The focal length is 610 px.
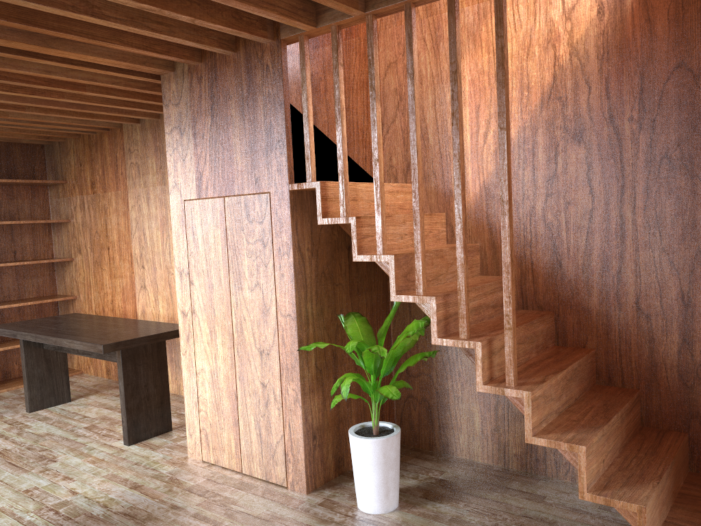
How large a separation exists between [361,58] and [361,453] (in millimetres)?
2293

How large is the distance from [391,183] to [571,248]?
1.01m

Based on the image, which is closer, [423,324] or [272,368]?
[423,324]

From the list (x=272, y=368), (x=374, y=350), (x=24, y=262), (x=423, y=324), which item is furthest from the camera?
(x=24, y=262)

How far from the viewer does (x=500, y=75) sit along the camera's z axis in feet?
7.66

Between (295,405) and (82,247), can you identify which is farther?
(82,247)

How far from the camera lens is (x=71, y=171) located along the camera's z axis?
5867 millimetres

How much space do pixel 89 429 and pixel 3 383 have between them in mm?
1977

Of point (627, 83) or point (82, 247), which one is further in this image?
point (82, 247)

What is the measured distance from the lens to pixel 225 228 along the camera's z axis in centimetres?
333

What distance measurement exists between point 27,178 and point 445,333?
5.12 m

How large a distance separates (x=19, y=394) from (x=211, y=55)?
381cm

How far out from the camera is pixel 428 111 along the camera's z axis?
3.44m

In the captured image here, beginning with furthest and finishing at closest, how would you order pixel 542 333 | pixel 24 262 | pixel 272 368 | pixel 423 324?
pixel 24 262, pixel 272 368, pixel 542 333, pixel 423 324

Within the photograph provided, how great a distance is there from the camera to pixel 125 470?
3.56 metres

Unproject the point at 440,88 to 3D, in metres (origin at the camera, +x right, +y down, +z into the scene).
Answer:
(0.45, -0.99, 3.38)

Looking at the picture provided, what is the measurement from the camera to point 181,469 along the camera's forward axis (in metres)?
3.54

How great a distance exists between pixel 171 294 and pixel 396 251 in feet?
9.03

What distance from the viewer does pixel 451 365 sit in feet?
11.5

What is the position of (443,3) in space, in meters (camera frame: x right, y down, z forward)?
(0.46, -1.44, 3.32)

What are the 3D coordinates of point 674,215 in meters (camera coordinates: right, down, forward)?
(1.41, -0.23, 2.73)

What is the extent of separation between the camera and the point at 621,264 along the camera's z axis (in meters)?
2.88

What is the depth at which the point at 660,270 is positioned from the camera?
2.78 metres
